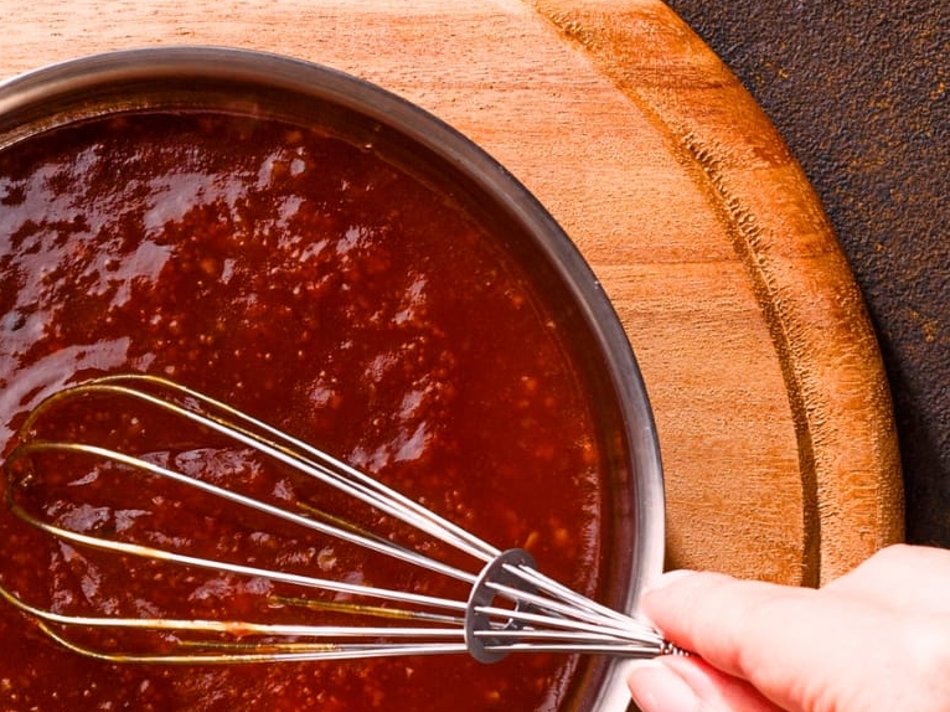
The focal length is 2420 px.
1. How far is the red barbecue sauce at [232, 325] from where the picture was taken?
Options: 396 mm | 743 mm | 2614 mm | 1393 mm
396 mm
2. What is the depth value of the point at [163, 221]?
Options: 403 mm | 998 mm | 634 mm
403 mm
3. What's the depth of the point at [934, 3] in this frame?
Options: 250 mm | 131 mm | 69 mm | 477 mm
477 mm
